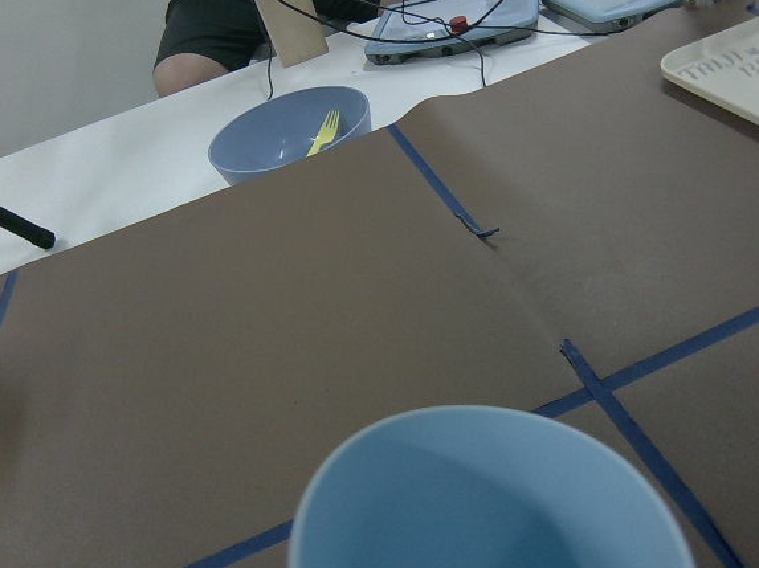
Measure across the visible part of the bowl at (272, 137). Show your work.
True size ≈ 19.4 cm
Edges: (211, 159), (364, 98)
Size in the image = √((364 - 211)² + (159 - 98)²) = 165 px
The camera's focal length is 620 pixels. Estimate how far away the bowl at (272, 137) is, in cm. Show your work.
Distance from the camera = focal length × true size / size in the image = 620 × 19.4 / 165 = 72.9 cm
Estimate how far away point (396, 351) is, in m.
0.401
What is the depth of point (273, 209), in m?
0.573
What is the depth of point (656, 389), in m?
0.335
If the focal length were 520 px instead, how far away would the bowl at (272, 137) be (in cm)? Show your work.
Distance from the camera = focal length × true size / size in the image = 520 × 19.4 / 165 = 61.1 cm
